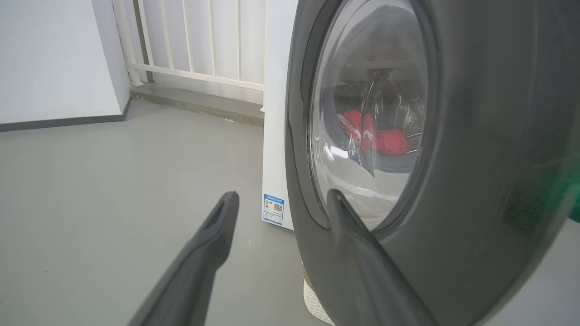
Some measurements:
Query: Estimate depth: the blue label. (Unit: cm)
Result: about 70.9 cm
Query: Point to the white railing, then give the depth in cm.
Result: 190,40, 116.7 cm
